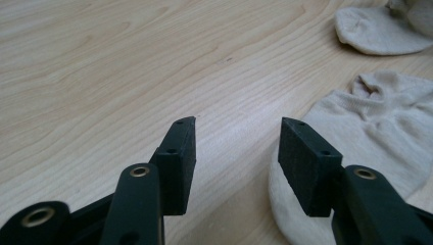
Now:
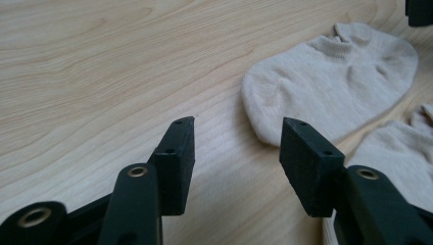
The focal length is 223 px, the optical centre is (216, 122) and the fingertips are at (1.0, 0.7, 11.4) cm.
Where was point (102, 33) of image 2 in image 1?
[89, 48]
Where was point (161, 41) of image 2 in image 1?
[139, 48]
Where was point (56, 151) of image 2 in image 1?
[59, 144]
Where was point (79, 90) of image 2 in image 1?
[73, 95]
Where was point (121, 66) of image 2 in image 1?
[106, 73]
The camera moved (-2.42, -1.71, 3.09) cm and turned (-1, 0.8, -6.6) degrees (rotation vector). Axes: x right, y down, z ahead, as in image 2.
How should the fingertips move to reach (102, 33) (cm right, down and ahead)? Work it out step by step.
Same point in image 1: (89, 48)
Lens distortion: small
With the camera's turn undone = (89, 48) rotated by (1, -0.8, 6.6) degrees = (94, 29)
Disparity in x = 94 − 102 = -8 px, too small to triangulate
Estimated depth ≈ 18.5 cm
Right of the camera ≈ -9.6 cm
Down from the camera ≈ -7.5 cm
Offset = (right, down, depth) − fingertips = (-9.6, -7.5, 18.5) − (1.0, 0.7, 11.4) = (-10.6, -8.2, 7.1) cm
Between the fingers? no
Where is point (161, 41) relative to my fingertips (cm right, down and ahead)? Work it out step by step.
Same point in image 1: (139, 48)
Lens distortion: small
With the camera's turn undone = (139, 48) rotated by (1, -0.8, 6.6) degrees = (144, 35)
Disparity in x = 144 − 161 = -17 px
Pixels from centre = 144 − 216 = -72 px
Depth = (focal length × move right − pixels from centre × move ahead) / disparity = (223 × (-2.42) − (-72) × 3.09) / (-17) = (-539.66 − (-222.48)) / (-17) = -317.18 / (-17) = 18.7 cm
Right of the camera = (x − centre x) × depth / focal length = (161 − 216) × 18.7 / 223 = -4.6 cm
Down from the camera = (y − centre y) × depth / focal length = (41 − 122) × 18.7 / 223 = -6.8 cm
Offset = (right, down, depth) − fingertips = (-4.6, -6.8, 18.7) − (1.0, 0.7, 11.4) = (-5.6, -7.5, 7.3) cm
Between the fingers? no
